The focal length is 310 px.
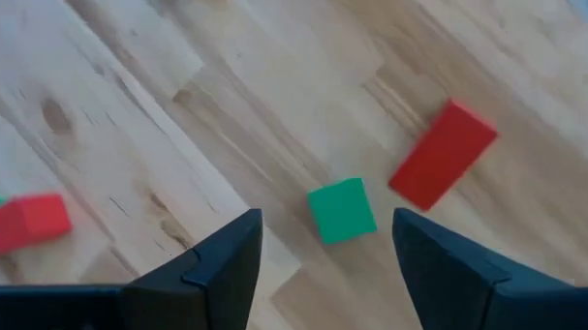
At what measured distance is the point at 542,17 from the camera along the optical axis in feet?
0.604

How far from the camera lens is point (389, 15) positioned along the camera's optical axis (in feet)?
0.657

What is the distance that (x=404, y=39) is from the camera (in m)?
0.198

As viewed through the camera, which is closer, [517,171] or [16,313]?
[16,313]

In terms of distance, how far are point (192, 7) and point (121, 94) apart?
8.1 centimetres

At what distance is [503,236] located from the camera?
183 millimetres

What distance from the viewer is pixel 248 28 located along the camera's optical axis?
216mm

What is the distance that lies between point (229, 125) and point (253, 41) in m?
0.060

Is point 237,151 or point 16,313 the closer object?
point 16,313

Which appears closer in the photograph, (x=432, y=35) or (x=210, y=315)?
(x=210, y=315)

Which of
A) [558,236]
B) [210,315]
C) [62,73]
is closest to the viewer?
[210,315]

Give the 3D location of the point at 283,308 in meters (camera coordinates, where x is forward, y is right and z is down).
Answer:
(0.204, -0.007, 0.093)

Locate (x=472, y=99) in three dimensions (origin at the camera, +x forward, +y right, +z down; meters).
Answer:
(0.189, 0.109, -0.040)

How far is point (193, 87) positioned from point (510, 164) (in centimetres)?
21.1

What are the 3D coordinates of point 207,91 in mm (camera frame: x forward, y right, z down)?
(219, -60, -51)

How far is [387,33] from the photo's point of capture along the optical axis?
0.200m

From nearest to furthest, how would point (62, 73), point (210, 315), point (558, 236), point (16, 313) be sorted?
point (16, 313) → point (210, 315) → point (558, 236) → point (62, 73)

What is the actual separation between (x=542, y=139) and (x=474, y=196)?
0.052 metres

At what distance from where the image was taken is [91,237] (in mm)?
230

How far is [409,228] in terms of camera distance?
0.298 feet

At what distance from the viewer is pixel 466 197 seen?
18.8cm

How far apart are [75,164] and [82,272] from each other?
0.079 meters

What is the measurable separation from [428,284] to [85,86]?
26.1 cm
